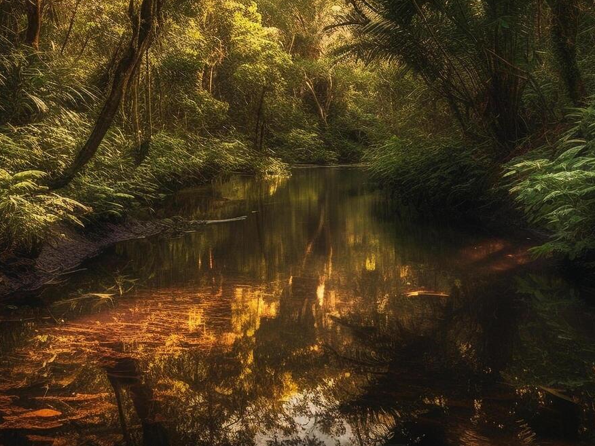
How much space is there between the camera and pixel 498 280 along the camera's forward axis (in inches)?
202

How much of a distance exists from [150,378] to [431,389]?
5.26 feet

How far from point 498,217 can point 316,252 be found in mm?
3328

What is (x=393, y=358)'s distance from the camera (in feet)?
11.0

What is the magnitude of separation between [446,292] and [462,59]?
5.23 meters

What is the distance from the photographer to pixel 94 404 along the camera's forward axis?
2693mm

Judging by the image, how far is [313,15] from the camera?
27934 millimetres

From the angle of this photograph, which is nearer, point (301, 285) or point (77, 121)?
point (301, 285)

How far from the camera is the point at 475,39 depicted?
7.72 metres

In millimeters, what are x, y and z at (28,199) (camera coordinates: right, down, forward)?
(-2767, -255, 5270)

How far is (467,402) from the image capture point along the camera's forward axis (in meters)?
2.70

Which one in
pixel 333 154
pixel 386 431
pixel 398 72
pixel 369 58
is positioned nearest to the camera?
pixel 386 431

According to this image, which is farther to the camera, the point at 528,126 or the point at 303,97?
the point at 303,97

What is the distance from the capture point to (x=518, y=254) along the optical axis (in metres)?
6.16

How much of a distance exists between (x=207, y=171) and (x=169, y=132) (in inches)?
66.0

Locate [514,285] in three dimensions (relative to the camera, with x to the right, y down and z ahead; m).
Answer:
(2.13, 0.60, 4.95)

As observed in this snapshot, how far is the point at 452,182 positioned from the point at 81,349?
7.85 meters

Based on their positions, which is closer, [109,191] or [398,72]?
[109,191]

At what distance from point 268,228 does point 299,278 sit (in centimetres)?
317

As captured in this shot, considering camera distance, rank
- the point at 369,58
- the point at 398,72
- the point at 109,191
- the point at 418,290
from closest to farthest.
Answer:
the point at 418,290, the point at 109,191, the point at 369,58, the point at 398,72

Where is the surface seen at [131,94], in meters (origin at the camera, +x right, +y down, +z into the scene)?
(-3.34, -2.62, 10.08)

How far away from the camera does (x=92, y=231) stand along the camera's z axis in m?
7.19

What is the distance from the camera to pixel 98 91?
398 inches
